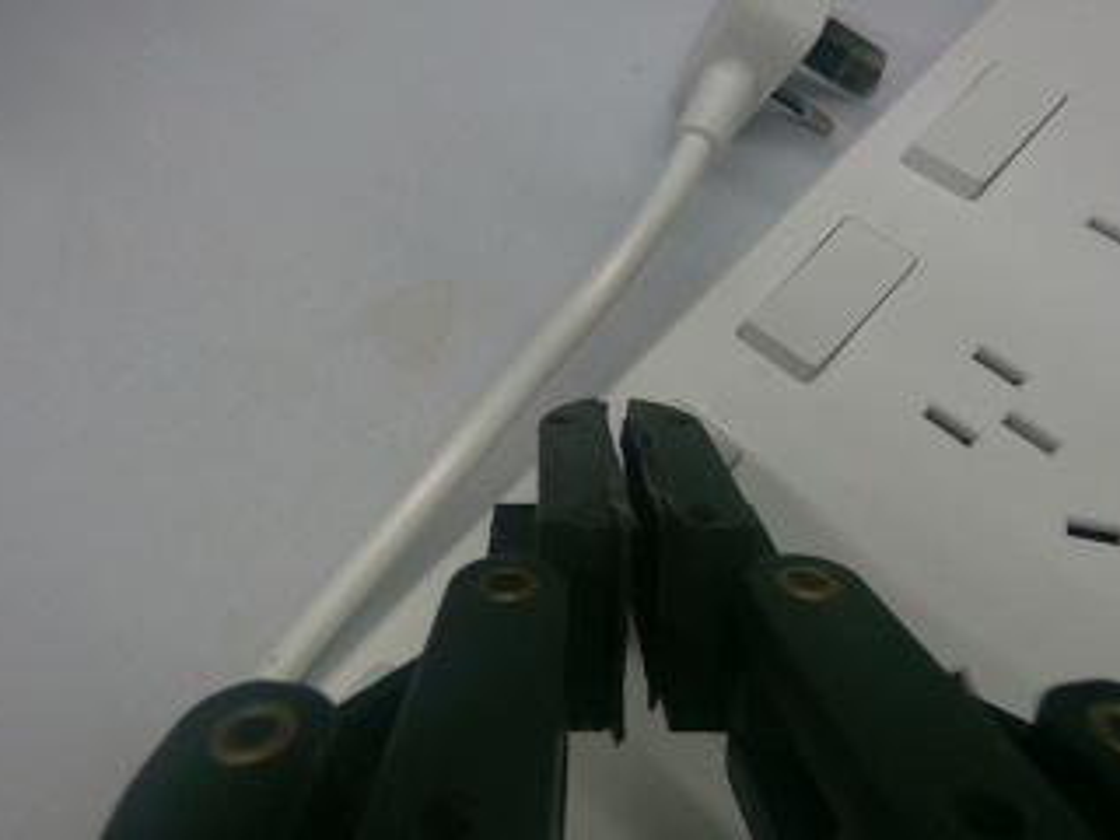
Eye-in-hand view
If the camera had to dodge the white power strip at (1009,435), which way should it dodge, left or right?
[A] left
[B] right

[A]

Suppose the image is mirrored across its vertical midline. Is the white power strip then right or left of centre?
[A] left
[B] right

[A]

